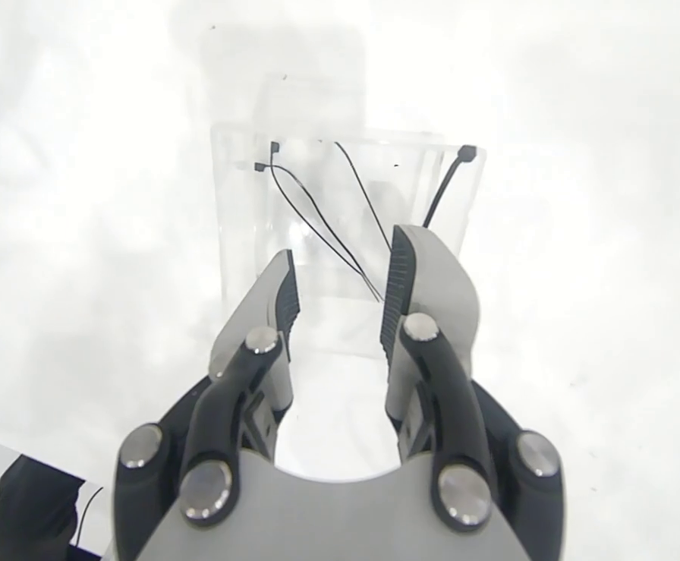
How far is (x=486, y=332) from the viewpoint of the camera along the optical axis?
19.4 cm

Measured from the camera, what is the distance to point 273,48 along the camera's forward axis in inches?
5.26

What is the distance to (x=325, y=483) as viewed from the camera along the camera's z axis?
62 millimetres

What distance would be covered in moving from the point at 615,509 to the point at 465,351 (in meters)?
0.273

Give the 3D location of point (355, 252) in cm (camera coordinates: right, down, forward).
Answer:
(0.8, -1.6, 17.6)

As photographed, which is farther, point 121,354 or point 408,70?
point 121,354

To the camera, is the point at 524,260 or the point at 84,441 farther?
the point at 84,441

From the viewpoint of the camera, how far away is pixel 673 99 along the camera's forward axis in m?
0.135

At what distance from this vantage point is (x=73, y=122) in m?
0.151

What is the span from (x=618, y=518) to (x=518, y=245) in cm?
23.6

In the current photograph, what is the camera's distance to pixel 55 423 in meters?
0.244

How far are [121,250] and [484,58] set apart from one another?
20.0cm

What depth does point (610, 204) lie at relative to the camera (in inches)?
6.17

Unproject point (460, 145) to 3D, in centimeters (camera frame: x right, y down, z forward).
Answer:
(5.5, -6.2, 14.8)

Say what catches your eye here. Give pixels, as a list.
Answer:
- clear plastic holder (233,196)

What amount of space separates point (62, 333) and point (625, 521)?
1.325 ft

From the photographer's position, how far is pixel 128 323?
20.4 cm

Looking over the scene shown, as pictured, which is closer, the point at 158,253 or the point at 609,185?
the point at 609,185
